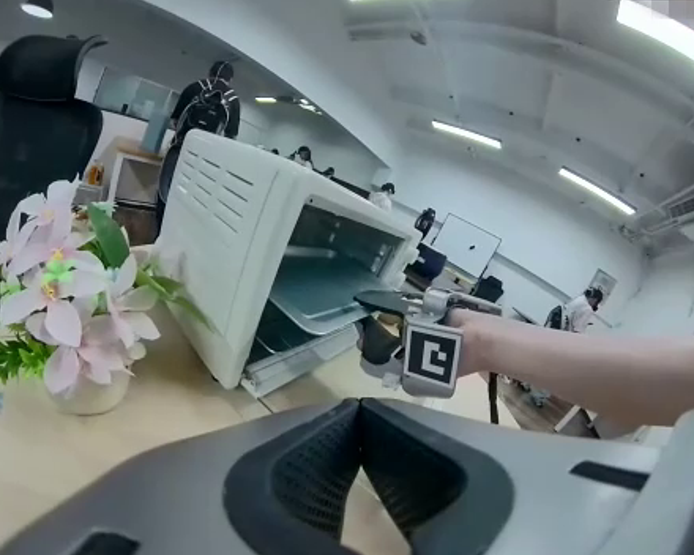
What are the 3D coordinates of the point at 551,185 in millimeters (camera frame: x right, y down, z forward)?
(3898, -1817, 3536)

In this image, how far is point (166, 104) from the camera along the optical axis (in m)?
2.527

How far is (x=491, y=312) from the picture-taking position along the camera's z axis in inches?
9.85

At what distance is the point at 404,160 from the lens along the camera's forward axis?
506.4 cm

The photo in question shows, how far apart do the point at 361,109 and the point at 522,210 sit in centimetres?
356.0

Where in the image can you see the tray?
(324,297)

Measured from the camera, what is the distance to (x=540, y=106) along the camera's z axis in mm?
2264

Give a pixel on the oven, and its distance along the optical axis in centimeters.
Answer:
(240,246), 20.6 centimeters

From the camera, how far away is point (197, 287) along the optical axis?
24.8cm

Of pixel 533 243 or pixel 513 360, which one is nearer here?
pixel 513 360

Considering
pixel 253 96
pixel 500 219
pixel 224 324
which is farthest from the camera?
pixel 500 219

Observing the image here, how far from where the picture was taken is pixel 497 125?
3184 millimetres

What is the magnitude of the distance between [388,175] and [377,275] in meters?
5.390

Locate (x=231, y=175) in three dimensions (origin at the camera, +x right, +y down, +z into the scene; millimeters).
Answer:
(-113, -99, 210)

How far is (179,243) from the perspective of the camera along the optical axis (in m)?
0.270

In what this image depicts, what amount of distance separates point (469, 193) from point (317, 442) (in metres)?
5.274

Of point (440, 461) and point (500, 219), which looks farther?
point (500, 219)

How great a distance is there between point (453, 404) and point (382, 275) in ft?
1.048

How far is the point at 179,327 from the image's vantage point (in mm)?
312
